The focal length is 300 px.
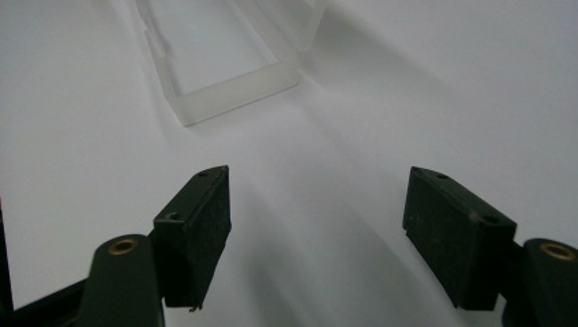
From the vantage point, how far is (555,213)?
116 millimetres

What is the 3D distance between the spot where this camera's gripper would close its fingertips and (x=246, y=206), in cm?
3.4

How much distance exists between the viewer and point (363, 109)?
155 millimetres

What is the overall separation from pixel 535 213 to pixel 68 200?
20.3cm

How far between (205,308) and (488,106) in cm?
16.1

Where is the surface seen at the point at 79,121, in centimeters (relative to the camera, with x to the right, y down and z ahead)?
(-12.0, -2.4, 17.0)

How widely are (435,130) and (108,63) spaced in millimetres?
208

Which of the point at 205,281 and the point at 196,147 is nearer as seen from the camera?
the point at 205,281

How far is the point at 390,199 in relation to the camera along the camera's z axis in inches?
4.91

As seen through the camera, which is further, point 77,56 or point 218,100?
point 77,56

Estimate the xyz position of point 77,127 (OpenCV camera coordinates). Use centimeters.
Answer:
(-12.0, -2.0, 16.7)

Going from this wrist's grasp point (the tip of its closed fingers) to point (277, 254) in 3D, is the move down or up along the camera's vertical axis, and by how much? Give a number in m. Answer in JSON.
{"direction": "down", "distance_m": 0.029}

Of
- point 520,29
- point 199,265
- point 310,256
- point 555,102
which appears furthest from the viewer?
point 520,29

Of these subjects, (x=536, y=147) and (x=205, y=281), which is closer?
(x=205, y=281)

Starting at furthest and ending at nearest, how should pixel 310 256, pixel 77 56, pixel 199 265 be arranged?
pixel 77 56 > pixel 310 256 > pixel 199 265

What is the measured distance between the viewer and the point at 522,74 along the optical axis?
0.527ft

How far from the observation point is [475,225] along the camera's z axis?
0.207 feet

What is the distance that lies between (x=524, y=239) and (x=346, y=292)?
7.1 centimetres

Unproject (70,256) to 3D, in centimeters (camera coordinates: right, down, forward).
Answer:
(-9.1, 3.9, 12.3)

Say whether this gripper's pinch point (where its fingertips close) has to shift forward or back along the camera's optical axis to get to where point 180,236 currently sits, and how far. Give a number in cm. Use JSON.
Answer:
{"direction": "back", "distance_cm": 4.7}

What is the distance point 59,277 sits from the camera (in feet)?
0.39

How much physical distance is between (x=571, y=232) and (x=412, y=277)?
0.06m

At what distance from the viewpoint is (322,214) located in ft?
0.41

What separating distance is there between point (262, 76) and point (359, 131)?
0.06 metres

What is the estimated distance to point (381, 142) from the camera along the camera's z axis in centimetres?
14.2

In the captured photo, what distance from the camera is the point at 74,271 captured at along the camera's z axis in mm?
119

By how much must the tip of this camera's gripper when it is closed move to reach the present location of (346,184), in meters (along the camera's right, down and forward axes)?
(0.017, 0.003, 0.018)
